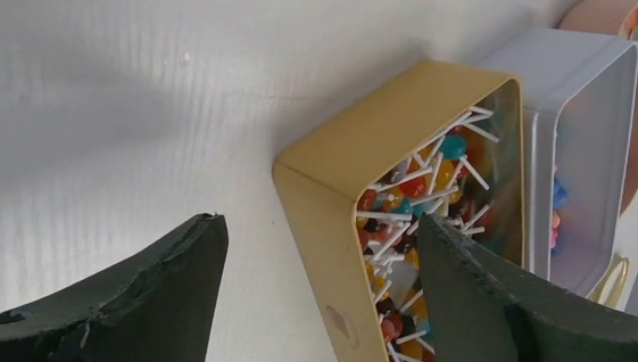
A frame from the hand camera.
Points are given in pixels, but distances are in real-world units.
Q1. The point at column 21, row 63 from the point at column 413, row 59, distance? Answer in a sentence.
A1. Going straight from the point at column 21, row 63 to the point at column 413, row 59 covers 17.5 cm.

Q2. Depth ordering question: the point at column 413, row 59 in front of the point at column 560, row 246 relative to the camera? (Y/N)
A2. Y.

Q3. Could you figure out which of the point at column 279, row 302 and the point at column 374, row 164 is farther away? Answer in a sentence.
A3. Between the point at column 374, row 164 and the point at column 279, row 302, the one that lies farther from the camera is the point at column 279, row 302.

